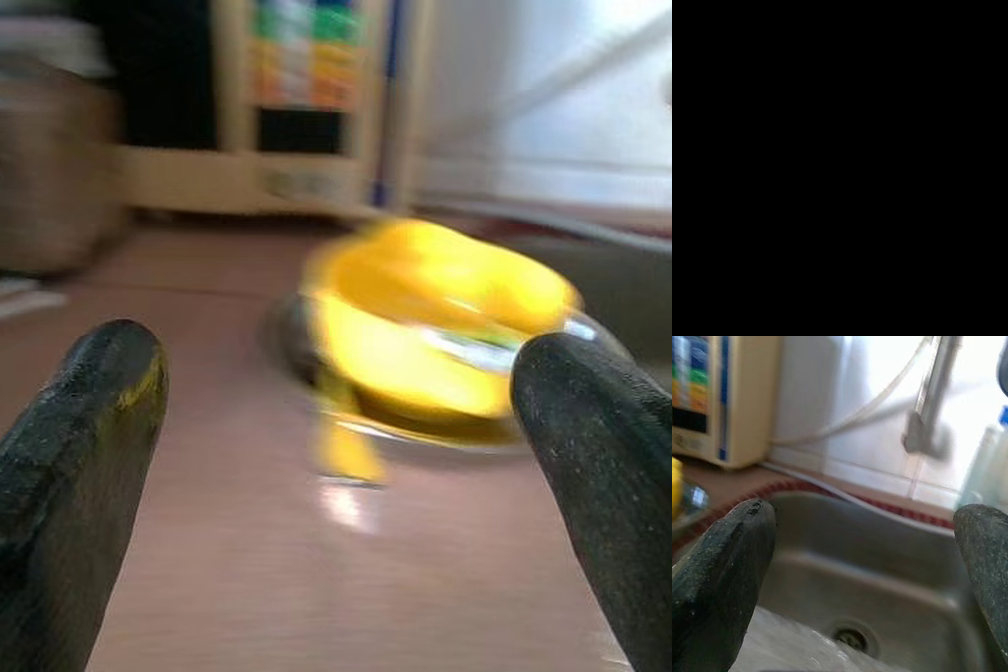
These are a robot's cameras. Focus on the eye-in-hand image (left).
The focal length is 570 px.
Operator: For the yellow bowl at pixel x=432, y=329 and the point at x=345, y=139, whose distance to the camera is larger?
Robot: The point at x=345, y=139.
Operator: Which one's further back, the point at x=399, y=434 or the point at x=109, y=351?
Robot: The point at x=399, y=434.
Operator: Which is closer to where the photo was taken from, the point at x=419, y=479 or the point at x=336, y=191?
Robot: The point at x=419, y=479.
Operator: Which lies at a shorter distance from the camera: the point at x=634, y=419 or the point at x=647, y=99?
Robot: The point at x=634, y=419.
